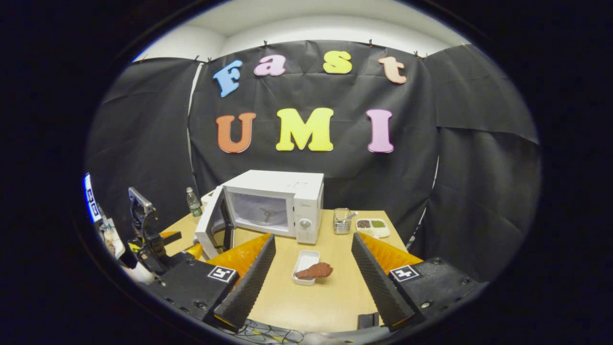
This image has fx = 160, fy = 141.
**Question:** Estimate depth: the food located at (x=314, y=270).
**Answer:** About 35.7 centimeters.

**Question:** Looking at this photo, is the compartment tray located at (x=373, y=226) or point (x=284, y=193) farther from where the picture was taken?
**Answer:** The compartment tray located at (x=373, y=226), by depth.

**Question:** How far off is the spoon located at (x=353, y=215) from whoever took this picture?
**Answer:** About 60.0 centimeters.

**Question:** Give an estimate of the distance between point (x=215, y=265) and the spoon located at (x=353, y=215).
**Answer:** Close to 59.3 centimeters.

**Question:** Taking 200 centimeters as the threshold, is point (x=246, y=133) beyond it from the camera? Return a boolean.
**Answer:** False

